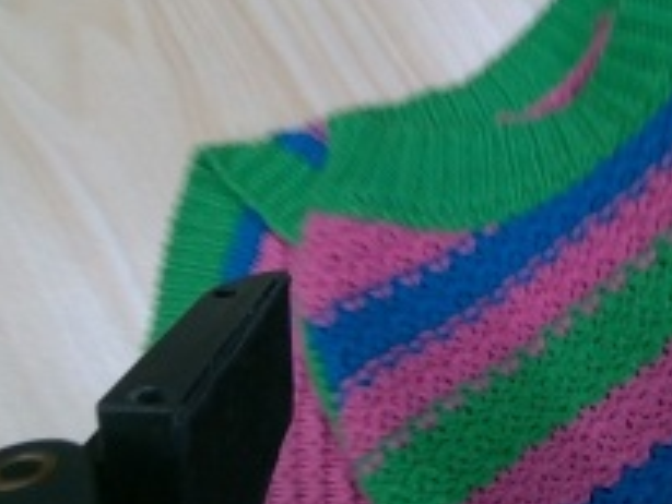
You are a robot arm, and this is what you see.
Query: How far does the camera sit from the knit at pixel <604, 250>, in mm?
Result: 134 millimeters
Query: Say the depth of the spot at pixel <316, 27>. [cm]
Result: 19.8 centimeters
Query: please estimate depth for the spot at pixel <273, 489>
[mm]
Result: 160 millimeters
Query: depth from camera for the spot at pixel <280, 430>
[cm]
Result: 9.8 centimeters
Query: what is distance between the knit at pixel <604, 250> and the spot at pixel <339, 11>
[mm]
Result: 105 millimeters
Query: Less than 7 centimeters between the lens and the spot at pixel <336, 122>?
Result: No
